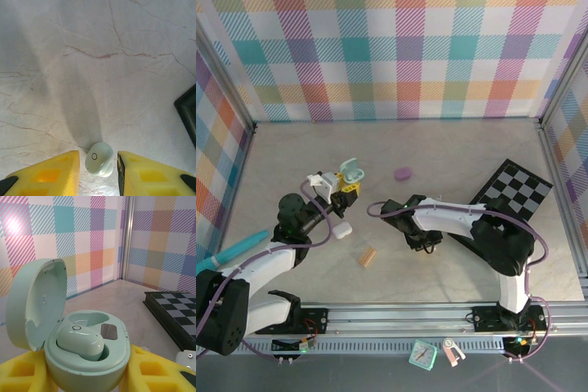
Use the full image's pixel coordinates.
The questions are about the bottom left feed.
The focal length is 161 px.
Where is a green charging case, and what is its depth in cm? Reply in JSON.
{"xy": [36, 306], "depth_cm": 8.2}
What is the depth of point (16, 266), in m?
0.507
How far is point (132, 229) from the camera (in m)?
0.828
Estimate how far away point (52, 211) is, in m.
0.539
